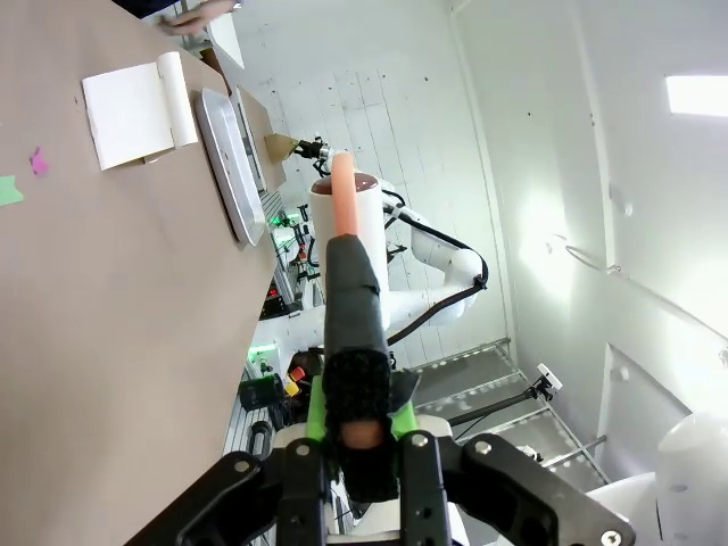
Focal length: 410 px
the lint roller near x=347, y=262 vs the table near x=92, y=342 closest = lint roller
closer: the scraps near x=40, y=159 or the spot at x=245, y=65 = scraps near x=40, y=159
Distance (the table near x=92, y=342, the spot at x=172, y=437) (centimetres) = 13
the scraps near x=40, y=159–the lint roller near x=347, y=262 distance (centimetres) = 28
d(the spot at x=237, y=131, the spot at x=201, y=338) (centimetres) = 73
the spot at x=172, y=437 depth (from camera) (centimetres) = 36
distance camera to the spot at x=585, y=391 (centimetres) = 313
